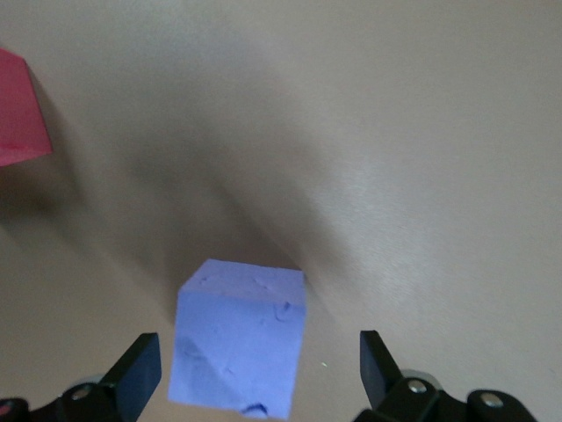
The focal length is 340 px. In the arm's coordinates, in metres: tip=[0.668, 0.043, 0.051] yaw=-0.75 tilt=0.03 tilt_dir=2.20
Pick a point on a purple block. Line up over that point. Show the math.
Purple block: pixel (241, 311)
Going straight down, the gripper lands at: (260, 336)
Offset right in the image: about -0.009 m
Offset up in the image: about 0.014 m
Image right, in the arm's axes = (cos(yaw), sin(yaw)) = (cos(-0.75), sin(-0.75)) = (0.732, -0.682)
Image up, in the arm's axes = (-sin(yaw), cos(yaw)) = (0.682, 0.732)
Move = offset right * image right + offset up * image up = -0.009 * (0.732, -0.682) + 0.014 * (0.682, 0.732) = (0.003, 0.016) m
New position = tip + move = (0.668, 0.043) + (0.003, 0.016) = (0.671, 0.059) m
Length of the move = sqrt(0.003^2 + 0.016^2) = 0.016 m
Already lined up (within 0.02 m)? 0.016 < 0.02, so yes
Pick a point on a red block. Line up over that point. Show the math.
Red block: pixel (24, 138)
Going straight down, the gripper lands at: (260, 336)
Offset right in the image: about -0.137 m
Offset up in the image: about 0.100 m
Image right, in the arm's axes = (cos(yaw), sin(yaw)) = (cos(-0.75), sin(-0.75)) = (0.732, -0.682)
Image up, in the arm's axes = (-sin(yaw), cos(yaw)) = (0.682, 0.732)
Move = offset right * image right + offset up * image up = -0.137 * (0.732, -0.682) + 0.100 * (0.682, 0.732) = (-0.032, 0.167) m
New position = tip + move = (0.668, 0.043) + (-0.032, 0.167) = (0.636, 0.210) m
Length of the move = sqrt((-0.032)^2 + 0.167^2) = 0.170 m
Already lined up (within 0.02 m)? 0.170 >= 0.02, so no
